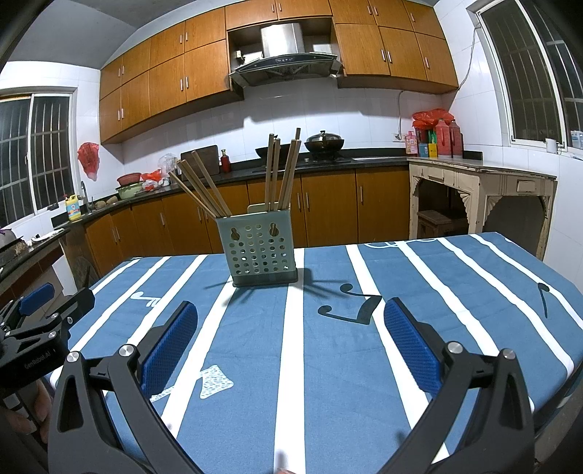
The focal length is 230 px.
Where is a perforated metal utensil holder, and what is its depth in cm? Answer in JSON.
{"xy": [258, 242], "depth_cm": 39.0}
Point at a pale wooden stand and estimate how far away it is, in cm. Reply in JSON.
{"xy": [480, 186], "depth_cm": 64.2}
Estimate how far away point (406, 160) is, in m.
1.352
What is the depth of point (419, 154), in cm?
171.4
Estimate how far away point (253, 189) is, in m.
1.520
